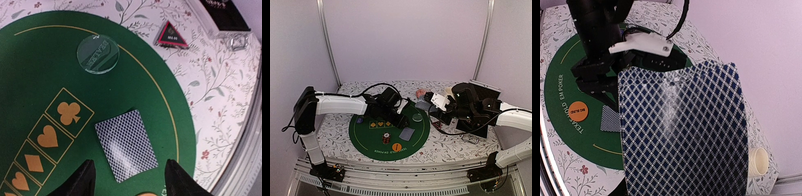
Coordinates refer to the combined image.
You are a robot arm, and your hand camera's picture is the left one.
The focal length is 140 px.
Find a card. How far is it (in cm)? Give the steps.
Position in the image: (126, 145)
Edges: (105, 154), (148, 138)
Size in the image = sqrt((148 - 105)^2 + (154 - 138)^2) = 46 px
Physical size: about 6.0 cm
Distance from the camera = focal length * physical size / size in the image = 140 * 6.0 / 46 = 18.3 cm
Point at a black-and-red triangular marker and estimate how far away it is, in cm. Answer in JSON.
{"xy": [170, 35], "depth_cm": 21.7}
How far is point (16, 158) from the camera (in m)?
0.138
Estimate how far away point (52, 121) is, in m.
0.162
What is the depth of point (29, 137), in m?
0.150
